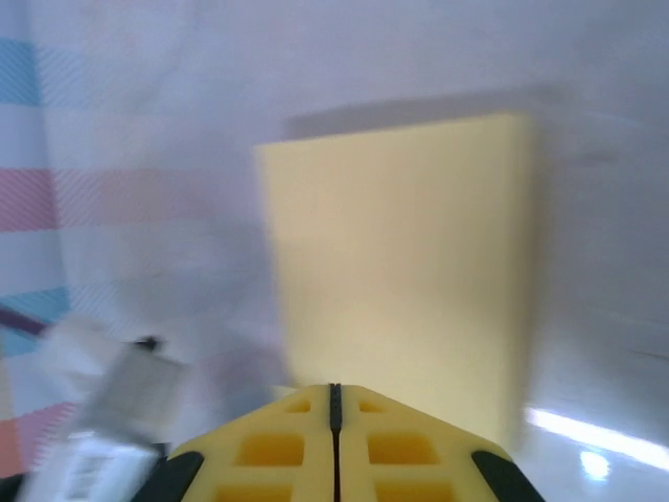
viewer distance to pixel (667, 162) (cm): 8.2
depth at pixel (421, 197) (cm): 12.6
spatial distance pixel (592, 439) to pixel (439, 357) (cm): 4.4
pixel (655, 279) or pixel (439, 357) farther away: pixel (439, 357)
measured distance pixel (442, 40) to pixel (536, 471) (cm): 12.1
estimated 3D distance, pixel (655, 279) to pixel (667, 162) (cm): 2.4
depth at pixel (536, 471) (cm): 11.0
